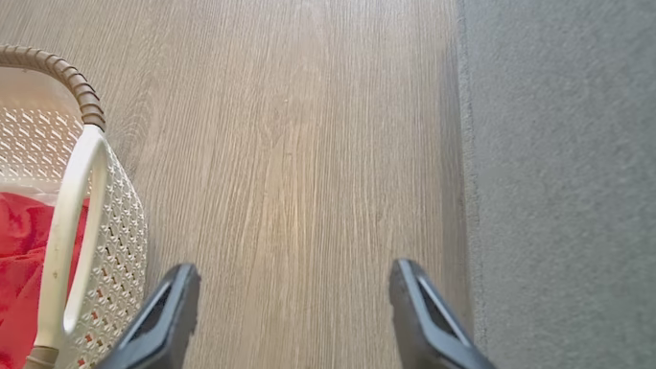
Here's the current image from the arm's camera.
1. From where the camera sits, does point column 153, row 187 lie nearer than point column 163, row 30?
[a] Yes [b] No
[a]
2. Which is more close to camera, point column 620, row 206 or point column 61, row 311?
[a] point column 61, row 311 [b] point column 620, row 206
[b]
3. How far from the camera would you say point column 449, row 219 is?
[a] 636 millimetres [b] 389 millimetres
[b]
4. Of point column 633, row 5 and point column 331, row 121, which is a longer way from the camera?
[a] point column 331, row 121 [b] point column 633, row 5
[a]
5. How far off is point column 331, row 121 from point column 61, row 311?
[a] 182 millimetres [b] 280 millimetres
[b]
